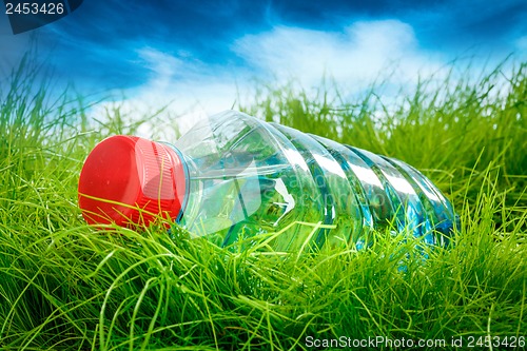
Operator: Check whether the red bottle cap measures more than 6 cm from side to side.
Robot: No.
